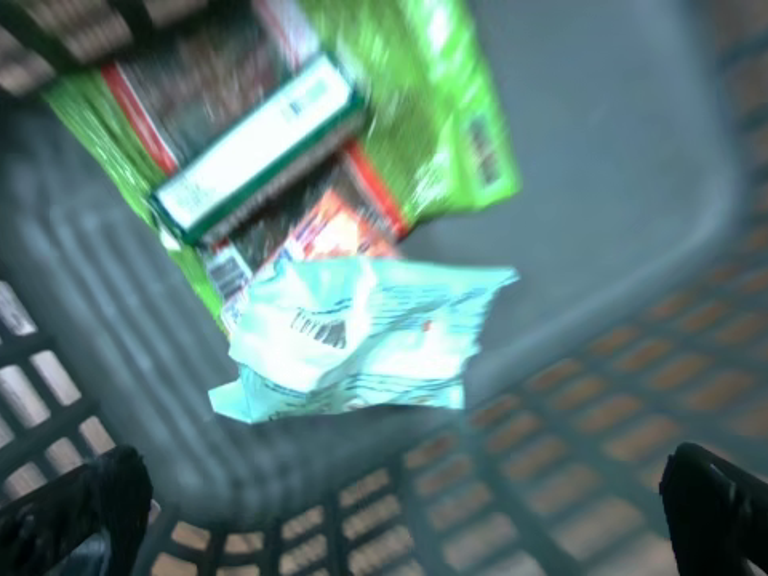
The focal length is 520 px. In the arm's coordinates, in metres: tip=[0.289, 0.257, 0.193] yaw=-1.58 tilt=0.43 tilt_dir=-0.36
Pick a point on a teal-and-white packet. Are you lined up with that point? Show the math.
Teal-and-white packet: at (352, 335)
Where the gripper would land: (362, 354)
Gap right in the picture ≈ -0.004 m
Gap up in the picture ≈ 0.009 m
Picture right, in the arm's axes = (cos(yaw), sin(yaw)) = (cos(-1.58), sin(-1.58)) = (-0.009, -1.000)
Picture up, in the arm's axes = (-sin(yaw), cos(yaw)) = (1.000, -0.009)
Move = gap right × picture right + gap up × picture up = -0.004 × (-0.009, -1.000) + 0.009 × (1.000, -0.009) = (0.009, 0.004) m
New position = tip + move = (0.289, 0.257) + (0.009, 0.004) = (0.298, 0.261) m
Length of the move = √(0.009² + 0.004²) = 0.010 m
Lined up (within 0.02 m)? 0.010 < 0.02, so yes
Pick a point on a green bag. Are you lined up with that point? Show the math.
Green bag: at (432, 111)
Where the gripper would land: (362, 354)
Gap right in the picture ≈ 0.034 m
Gap up in the picture ≈ 0.109 m
Picture right, in the arm's axes = (cos(yaw), sin(yaw)) = (cos(-1.58), sin(-1.58)) = (-0.009, -1.000)
Picture up, in the arm's axes = (-sin(yaw), cos(yaw)) = (1.000, -0.009)
Move = gap right × picture right + gap up × picture up = 0.034 × (-0.009, -1.000) + 0.109 × (1.000, -0.009) = (0.109, -0.035) m
New position = tip + move = (0.289, 0.257) + (0.109, -0.035) = (0.398, 0.222) m
Length of the move = √(0.109² + (-0.035)²) = 0.114 m
Lined up (within 0.02 m)? 0.114 ≥ 0.02, so no
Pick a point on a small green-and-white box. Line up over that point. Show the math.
Small green-and-white box: at (256, 144)
Where the gripper would land: (362, 354)
Gap right in the picture ≈ -0.041 m
Gap up in the picture ≈ 0.084 m
Picture right, in the arm's axes = (cos(yaw), sin(yaw)) = (cos(-1.58), sin(-1.58)) = (-0.009, -1.000)
Picture up, in the arm's axes = (-sin(yaw), cos(yaw)) = (1.000, -0.009)
Move = gap right × picture right + gap up × picture up = -0.041 × (-0.009, -1.000) + 0.084 × (1.000, -0.009) = (0.084, 0.040) m
New position = tip + move = (0.289, 0.257) + (0.084, 0.040) = (0.373, 0.297) m
Length of the move = √(0.084² + 0.040²) = 0.093 m
Lined up before moving (within 0.02 m)? 0.093 ≥ 0.02, so no
